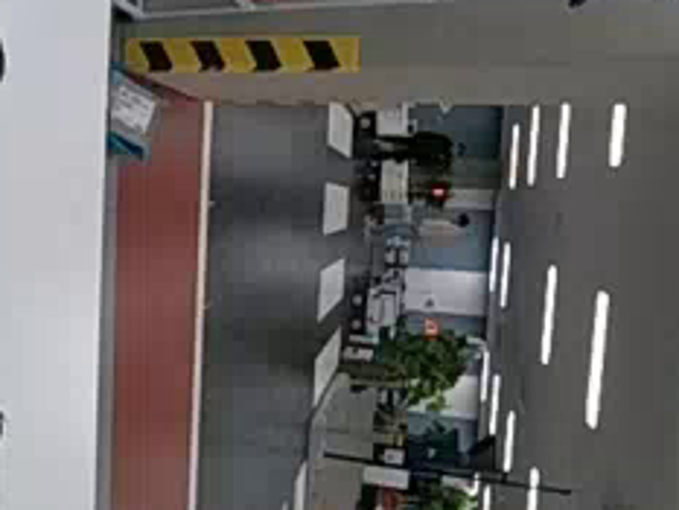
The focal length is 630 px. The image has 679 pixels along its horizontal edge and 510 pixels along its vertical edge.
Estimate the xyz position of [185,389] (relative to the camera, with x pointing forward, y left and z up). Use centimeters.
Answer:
(311.0, 78.0, -67.4)

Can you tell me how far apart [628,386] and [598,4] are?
421.0cm

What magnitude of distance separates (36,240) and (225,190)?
3.164 m

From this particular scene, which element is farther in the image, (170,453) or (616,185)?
(616,185)

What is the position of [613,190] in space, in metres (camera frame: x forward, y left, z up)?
(6.174, -2.495, 0.597)

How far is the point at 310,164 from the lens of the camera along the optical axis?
5.803m

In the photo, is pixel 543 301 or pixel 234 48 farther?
pixel 543 301

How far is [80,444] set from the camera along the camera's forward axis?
443 mm

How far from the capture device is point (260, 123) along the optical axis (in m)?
4.024

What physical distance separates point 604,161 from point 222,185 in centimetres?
450.4

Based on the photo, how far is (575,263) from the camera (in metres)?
7.367

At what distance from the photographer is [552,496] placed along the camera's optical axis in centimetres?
753.5

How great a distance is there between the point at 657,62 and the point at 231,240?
2343mm

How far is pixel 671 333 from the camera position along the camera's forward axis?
4565mm

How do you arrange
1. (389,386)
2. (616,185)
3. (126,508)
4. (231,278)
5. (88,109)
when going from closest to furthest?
(88,109) → (126,508) → (231,278) → (616,185) → (389,386)

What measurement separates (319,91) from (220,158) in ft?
3.398

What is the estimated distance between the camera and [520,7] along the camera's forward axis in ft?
6.197

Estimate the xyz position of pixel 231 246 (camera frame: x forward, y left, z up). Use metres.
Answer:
(3.645, 0.637, 0.052)

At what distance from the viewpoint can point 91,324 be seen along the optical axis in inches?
17.49

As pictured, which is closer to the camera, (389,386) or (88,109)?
(88,109)

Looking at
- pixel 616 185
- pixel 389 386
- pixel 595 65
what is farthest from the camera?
pixel 389 386

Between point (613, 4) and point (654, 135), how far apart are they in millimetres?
3721

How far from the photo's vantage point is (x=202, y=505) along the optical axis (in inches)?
136.76
